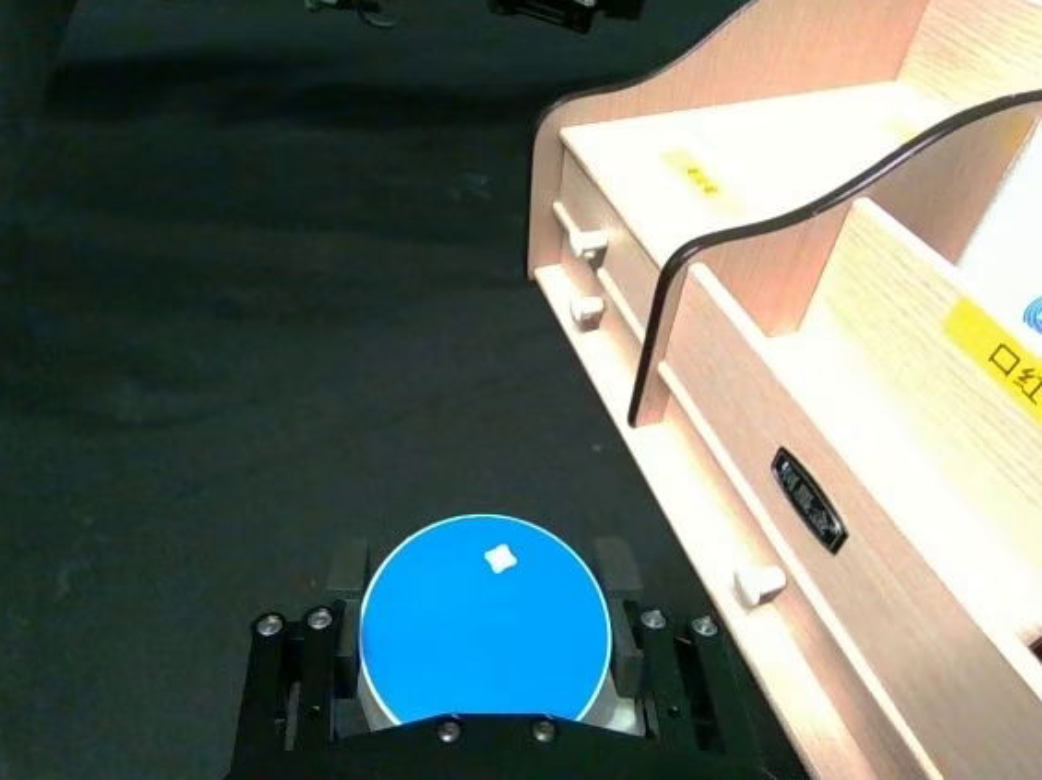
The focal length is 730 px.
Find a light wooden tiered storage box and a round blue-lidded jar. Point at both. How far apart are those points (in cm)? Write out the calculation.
Light wooden tiered storage box: pixel (729, 402), depth ≈ 22.6 cm
Round blue-lidded jar: pixel (484, 624), depth ≈ 13.7 cm
Offset across the image ≈ 8.8 cm
Depth offset = 22.6 - 13.7 = 8.9 cm
Straight-line distance = √(offset across the image² + depth offset²) = √(8.8² + 8.9²) = 12.5 cm
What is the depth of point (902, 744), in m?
0.178
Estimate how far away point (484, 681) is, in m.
0.129
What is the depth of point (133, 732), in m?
0.223
